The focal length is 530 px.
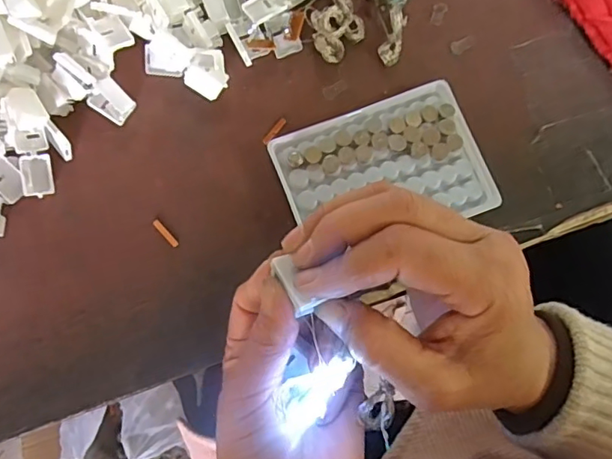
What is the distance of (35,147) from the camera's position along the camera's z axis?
0.338m

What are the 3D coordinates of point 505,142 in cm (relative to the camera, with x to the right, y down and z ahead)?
(13.3, -5.8, 36.6)

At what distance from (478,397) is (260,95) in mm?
239

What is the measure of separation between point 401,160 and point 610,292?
29.7 cm

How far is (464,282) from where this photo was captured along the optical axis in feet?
0.663

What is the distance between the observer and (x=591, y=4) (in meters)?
0.383

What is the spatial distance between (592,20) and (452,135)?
0.443ft

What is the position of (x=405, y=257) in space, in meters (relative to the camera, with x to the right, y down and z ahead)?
(0.037, 0.010, 0.201)

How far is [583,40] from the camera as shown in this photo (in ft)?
1.258

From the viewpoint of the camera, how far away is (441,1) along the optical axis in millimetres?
388

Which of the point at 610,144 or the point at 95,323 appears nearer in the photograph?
the point at 95,323

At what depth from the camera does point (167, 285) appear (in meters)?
0.343

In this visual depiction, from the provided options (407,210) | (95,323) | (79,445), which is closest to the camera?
(407,210)

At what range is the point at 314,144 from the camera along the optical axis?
1.157 ft

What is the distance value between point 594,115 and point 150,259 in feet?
1.037

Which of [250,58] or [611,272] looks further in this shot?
[611,272]

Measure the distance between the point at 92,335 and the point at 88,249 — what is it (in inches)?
2.17

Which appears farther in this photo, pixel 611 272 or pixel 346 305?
pixel 611 272

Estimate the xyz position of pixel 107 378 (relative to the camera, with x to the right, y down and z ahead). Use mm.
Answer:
(-125, 94, 329)

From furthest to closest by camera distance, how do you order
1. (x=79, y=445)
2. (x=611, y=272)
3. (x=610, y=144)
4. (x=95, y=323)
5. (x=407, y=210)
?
(x=79, y=445) → (x=611, y=272) → (x=610, y=144) → (x=95, y=323) → (x=407, y=210)

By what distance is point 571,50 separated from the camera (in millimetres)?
383

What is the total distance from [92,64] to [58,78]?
2.4 centimetres

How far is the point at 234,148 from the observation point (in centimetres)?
35.8
